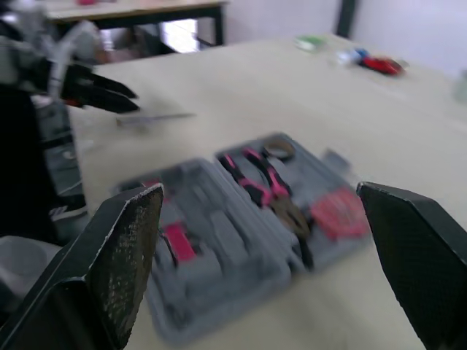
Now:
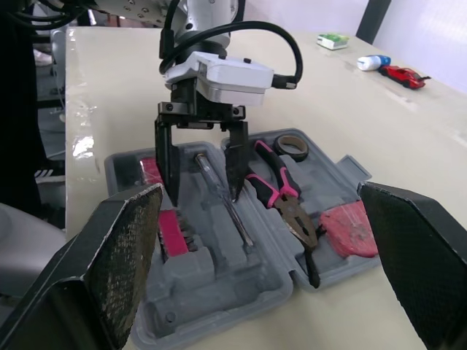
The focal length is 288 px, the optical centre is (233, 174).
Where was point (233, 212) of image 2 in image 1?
[232, 216]
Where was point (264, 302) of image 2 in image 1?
[266, 289]
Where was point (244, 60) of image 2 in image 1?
moved
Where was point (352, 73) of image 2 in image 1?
[334, 69]
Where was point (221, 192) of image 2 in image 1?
[219, 201]
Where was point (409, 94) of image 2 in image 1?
[391, 81]
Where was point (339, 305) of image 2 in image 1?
[336, 284]
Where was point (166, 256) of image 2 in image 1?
[177, 262]
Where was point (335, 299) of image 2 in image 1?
[331, 279]
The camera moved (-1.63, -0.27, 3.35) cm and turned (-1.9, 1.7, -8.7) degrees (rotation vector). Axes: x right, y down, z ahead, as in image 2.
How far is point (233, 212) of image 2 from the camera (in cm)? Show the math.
Same point in image 1: (232, 216)
Lens distortion: small
With the camera's turn undone = (232, 216) rotated by (1.9, -1.7, 8.7) degrees = (218, 205)
Shift in x = 218 - 233 = -15 px
Pixels from centre = 218 - 233 = -15 px
Depth = (focal length * move right - pixels from centre * move ahead) / shift = (288 * (-1.63) - (-15) * 3.35) / (-15) = (-469.44 - (-50.25)) / (-15) = -419.19 / (-15) = 27.9 cm
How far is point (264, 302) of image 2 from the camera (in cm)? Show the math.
Same point in image 1: (266, 289)
Lens distortion: small
With the camera's turn undone = (266, 289) rotated by (1.9, -1.7, 8.7) degrees = (240, 281)
Shift in x = 240 - 264 = -24 px
Pixels from centre = 240 - 233 = 7 px
Depth = (focal length * move right - pixels from centre * move ahead) / shift = (288 * (-1.63) - 7 * 3.35) / (-24) = (-469.44 - 23.45) / (-24) = -492.89 / (-24) = 20.5 cm
